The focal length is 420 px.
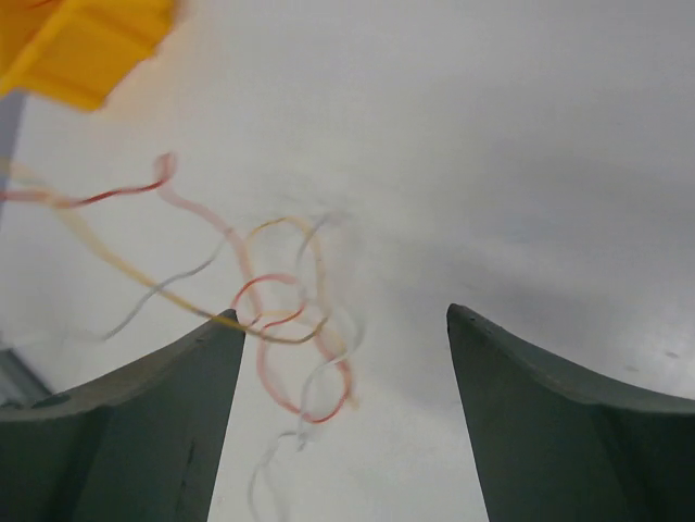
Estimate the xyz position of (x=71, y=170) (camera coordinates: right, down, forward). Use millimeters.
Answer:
(-301, -105, 454)

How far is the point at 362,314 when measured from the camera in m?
0.26

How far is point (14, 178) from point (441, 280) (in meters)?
0.56

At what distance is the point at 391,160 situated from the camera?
0.845ft

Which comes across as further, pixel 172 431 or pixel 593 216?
pixel 593 216

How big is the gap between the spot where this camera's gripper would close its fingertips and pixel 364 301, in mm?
114

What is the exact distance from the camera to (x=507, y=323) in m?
0.22

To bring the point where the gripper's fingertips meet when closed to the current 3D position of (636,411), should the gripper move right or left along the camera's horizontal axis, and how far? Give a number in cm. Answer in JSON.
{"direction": "right", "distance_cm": 4.1}

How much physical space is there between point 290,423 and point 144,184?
25.2 cm

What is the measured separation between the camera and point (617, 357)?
19.5 centimetres

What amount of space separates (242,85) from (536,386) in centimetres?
31.7

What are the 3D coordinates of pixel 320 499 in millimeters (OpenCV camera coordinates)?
(-18, 151, 273)

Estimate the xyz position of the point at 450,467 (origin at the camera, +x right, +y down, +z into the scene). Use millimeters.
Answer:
(56, 110, 232)

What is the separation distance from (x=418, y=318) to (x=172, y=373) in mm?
173

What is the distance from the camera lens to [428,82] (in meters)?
0.25

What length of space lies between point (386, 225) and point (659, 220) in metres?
0.14

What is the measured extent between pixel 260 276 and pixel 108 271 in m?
0.20

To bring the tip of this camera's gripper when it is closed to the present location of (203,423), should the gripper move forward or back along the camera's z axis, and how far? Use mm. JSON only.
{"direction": "back", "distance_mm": 41}

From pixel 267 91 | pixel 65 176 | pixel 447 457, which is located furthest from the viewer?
pixel 65 176

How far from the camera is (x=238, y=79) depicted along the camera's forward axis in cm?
32.9

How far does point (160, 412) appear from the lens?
0.08 meters

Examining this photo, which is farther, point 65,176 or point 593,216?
point 65,176

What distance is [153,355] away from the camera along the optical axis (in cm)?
10.1

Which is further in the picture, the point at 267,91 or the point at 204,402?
the point at 267,91

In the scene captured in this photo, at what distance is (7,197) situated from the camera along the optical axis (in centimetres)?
53.1

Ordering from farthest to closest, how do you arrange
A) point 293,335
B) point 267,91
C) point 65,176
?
point 65,176 > point 267,91 > point 293,335

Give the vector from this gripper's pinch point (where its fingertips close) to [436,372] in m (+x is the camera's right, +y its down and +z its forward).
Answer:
(0.051, 0.042, 0.089)
